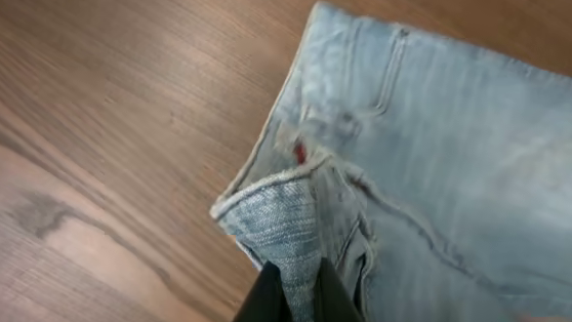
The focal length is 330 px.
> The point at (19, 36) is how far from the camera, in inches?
Estimated at 13.0in.
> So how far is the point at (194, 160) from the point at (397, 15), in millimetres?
~252mm
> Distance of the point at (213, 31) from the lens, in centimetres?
Estimated at 33.2cm.
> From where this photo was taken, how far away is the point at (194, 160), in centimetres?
It's roughly 33.1cm from the lens.
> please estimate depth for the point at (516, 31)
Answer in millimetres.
It's about 334mm away.
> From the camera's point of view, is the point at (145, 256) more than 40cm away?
no
